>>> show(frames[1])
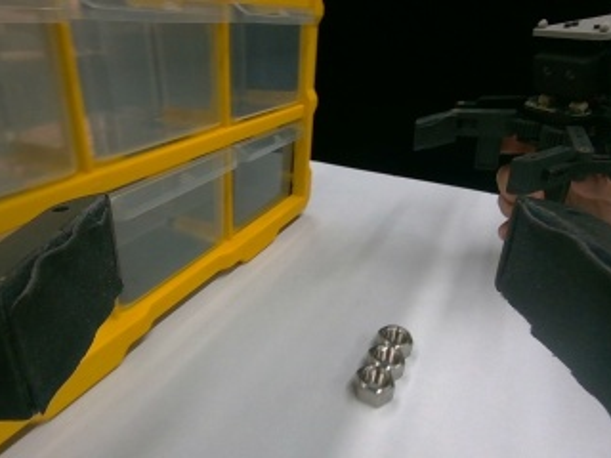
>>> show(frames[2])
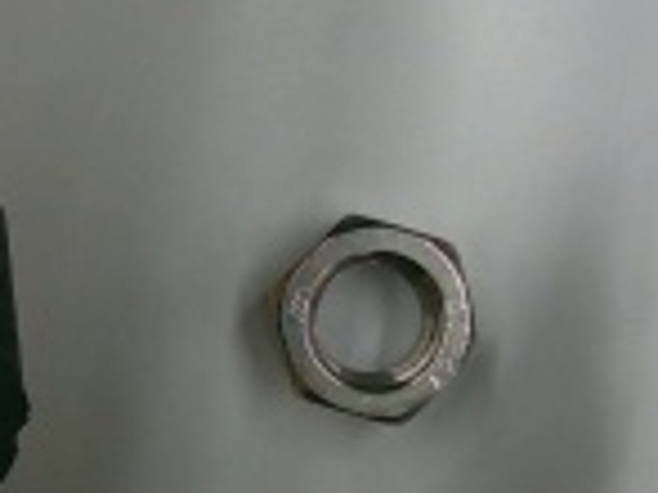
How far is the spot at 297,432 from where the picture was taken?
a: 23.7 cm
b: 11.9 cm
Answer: b: 11.9 cm
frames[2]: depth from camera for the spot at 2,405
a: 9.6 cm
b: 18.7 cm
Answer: a: 9.6 cm
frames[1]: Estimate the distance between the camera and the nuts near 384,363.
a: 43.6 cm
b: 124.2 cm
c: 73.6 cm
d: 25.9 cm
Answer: d: 25.9 cm
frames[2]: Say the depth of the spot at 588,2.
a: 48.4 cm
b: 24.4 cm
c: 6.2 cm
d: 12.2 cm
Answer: d: 12.2 cm
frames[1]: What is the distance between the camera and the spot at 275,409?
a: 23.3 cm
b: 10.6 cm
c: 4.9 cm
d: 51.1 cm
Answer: a: 23.3 cm
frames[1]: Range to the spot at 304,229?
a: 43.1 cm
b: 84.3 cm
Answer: a: 43.1 cm
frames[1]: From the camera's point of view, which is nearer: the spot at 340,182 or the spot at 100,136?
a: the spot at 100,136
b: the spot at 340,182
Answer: a: the spot at 100,136
